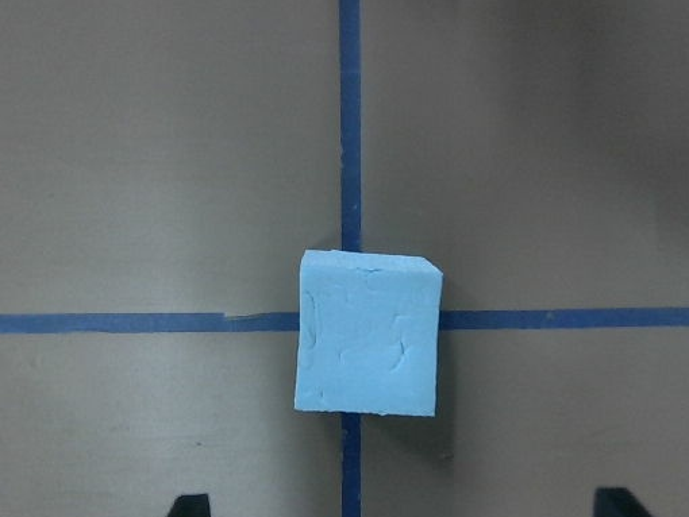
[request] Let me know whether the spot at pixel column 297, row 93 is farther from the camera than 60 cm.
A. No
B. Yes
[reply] A
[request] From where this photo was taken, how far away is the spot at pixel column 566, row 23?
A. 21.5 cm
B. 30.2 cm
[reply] B
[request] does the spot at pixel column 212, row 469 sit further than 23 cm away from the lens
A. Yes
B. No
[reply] A
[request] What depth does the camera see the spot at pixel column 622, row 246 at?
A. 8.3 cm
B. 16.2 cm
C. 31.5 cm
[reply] C
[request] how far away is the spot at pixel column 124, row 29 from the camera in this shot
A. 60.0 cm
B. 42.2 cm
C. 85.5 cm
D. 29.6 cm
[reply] D
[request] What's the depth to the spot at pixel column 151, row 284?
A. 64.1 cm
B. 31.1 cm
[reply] B
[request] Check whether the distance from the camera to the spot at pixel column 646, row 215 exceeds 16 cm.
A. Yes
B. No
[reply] A
